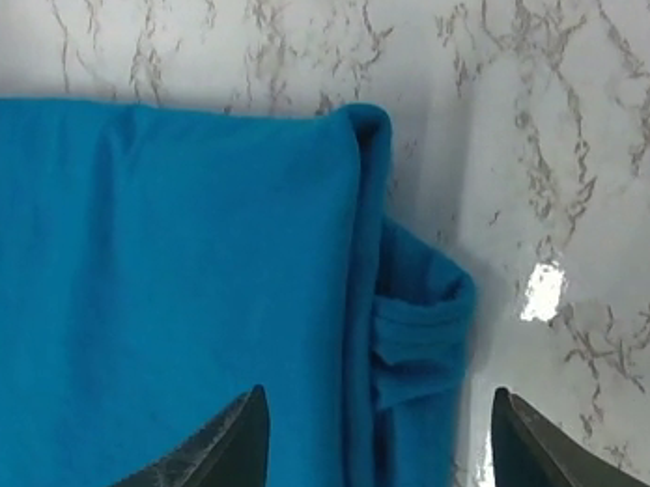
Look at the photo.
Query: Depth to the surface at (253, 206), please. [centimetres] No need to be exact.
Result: 19 cm
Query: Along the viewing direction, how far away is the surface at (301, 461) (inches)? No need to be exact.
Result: 7 in
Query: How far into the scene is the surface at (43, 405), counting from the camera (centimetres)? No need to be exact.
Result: 25 cm
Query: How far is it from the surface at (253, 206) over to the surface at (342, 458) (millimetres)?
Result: 67 mm
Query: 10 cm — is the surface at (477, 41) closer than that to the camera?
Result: No
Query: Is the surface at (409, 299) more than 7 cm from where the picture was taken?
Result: Yes
